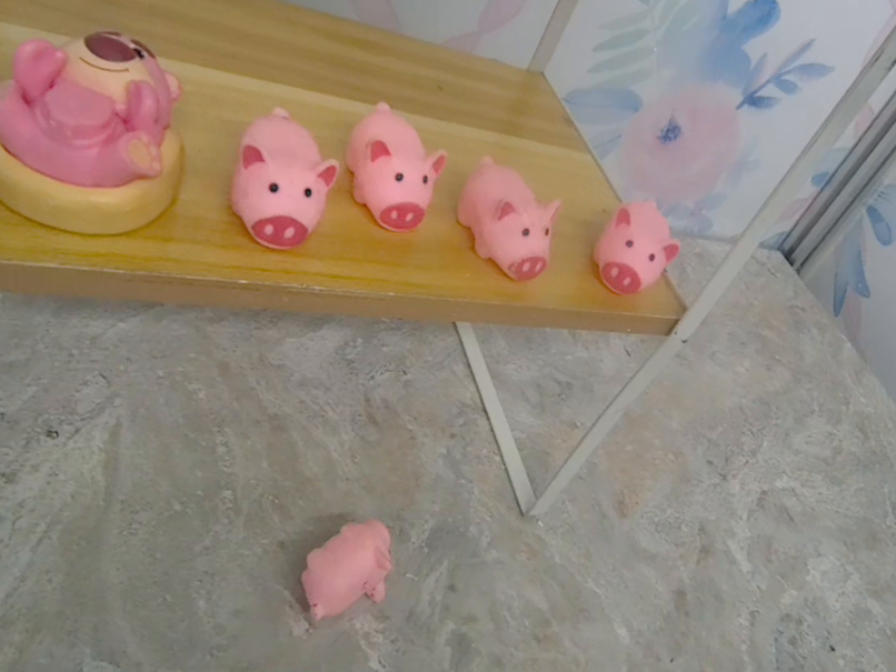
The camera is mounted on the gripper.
Suppose the picture is shown in a mirror. Does the rack at (252, 53) then appear on the left? No.
Does the rack at (252, 53) come before or after the image centre in a right-to-left scan? After.
